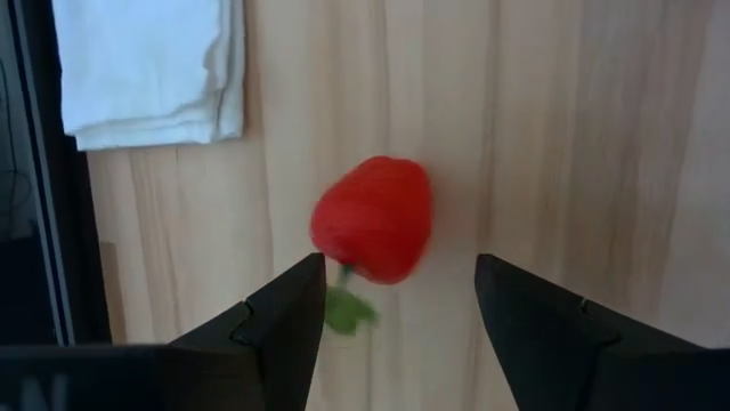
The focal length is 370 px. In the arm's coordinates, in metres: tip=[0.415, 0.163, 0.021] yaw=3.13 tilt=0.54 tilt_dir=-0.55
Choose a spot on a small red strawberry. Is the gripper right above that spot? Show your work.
Small red strawberry: at (373, 219)
Going straight down, the gripper lands at: (413, 266)
Offset right in the picture ≈ -0.010 m
Offset up in the picture ≈ 0.015 m
Picture right, in the arm's axes = (cos(yaw), sin(yaw)) = (cos(3.13), sin(3.13)) = (-1.000, 0.012)
Picture up, in the arm's axes = (-sin(yaw), cos(yaw)) = (-0.012, -1.000)
Move = offset right × picture right + offset up × picture up = -0.010 × (-1.000, 0.012) + 0.015 × (-0.012, -1.000) = (0.010, -0.015) m
Target = tip + move = (0.415, 0.163) + (0.010, -0.015) = (0.425, 0.148) m
Length of the move = √(0.010² + (-0.015)²) = 0.018 m
Lined up (within 0.02 m)? 0.018 < 0.02, so yes
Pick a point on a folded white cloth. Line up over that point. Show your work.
Folded white cloth: at (149, 69)
Going straight down, the gripper lands at: (413, 266)
Offset right in the picture ≈ -0.132 m
Offset up in the picture ≈ 0.080 m
Picture right, in the arm's axes = (cos(yaw), sin(yaw)) = (cos(3.13), sin(3.13)) = (-1.000, 0.012)
Picture up, in the arm's axes = (-sin(yaw), cos(yaw)) = (-0.012, -1.000)
Move = offset right × picture right + offset up × picture up = -0.132 × (-1.000, 0.012) + 0.080 × (-0.012, -1.000) = (0.131, -0.082) m
Target = tip + move = (0.415, 0.163) + (0.131, -0.082) = (0.546, 0.081) m
Length of the move = √(0.131² + (-0.082)²) = 0.155 m
Lined up before moving (within 0.02 m)? 0.155 ≥ 0.02, so no
